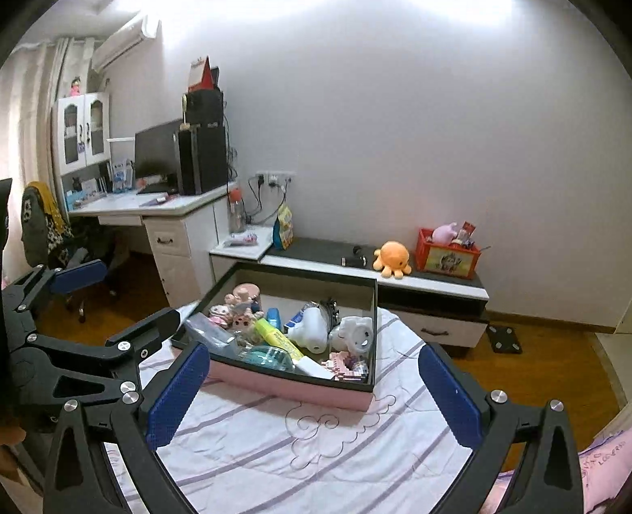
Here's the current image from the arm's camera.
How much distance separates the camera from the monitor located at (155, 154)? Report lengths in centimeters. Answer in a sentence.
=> The monitor located at (155, 154) is at a depth of 132.6 centimeters.
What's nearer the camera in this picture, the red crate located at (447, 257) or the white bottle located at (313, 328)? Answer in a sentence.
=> Between the red crate located at (447, 257) and the white bottle located at (313, 328), the lens is nearest to the white bottle.
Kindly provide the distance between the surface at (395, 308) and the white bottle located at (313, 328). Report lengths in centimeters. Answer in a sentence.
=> The surface at (395, 308) and the white bottle located at (313, 328) are 89.6 centimeters apart.
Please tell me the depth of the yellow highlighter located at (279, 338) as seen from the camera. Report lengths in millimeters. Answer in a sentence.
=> The depth of the yellow highlighter located at (279, 338) is 346 millimeters.
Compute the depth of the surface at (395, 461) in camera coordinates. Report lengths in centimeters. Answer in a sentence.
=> The depth of the surface at (395, 461) is 20.2 centimeters.
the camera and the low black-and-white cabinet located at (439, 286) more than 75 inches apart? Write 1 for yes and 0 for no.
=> 0
